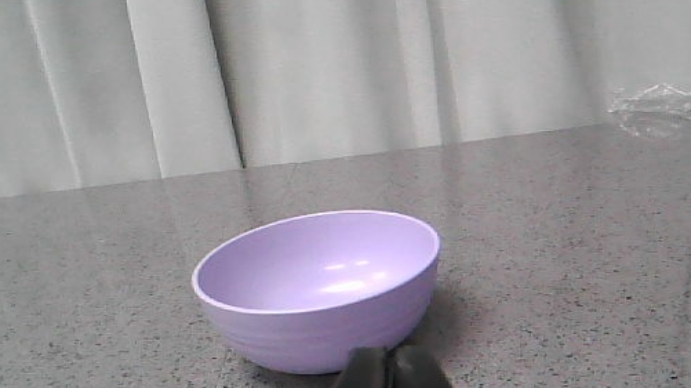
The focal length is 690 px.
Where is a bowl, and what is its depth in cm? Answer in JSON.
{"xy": [299, 290], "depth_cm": 42.2}
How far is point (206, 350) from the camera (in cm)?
41.0
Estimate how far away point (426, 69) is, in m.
0.79
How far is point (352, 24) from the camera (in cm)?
76.7
